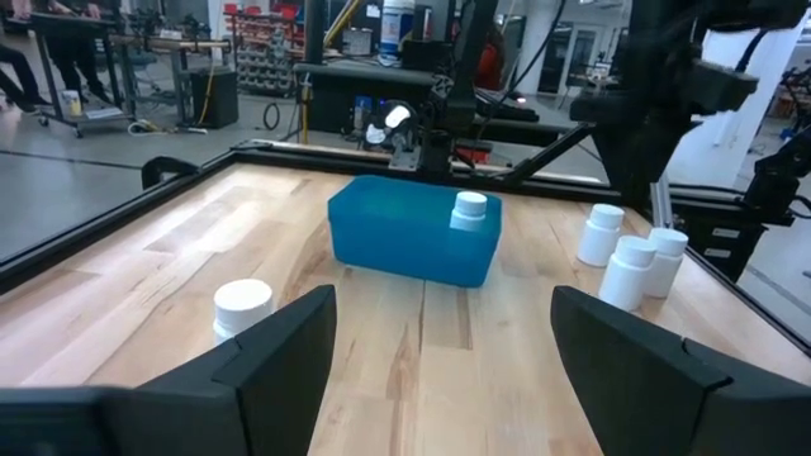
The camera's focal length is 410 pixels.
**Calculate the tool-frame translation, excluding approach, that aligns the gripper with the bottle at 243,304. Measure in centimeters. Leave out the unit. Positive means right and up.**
-12.4, -8.7

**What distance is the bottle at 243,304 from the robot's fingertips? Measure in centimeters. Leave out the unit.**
21.2

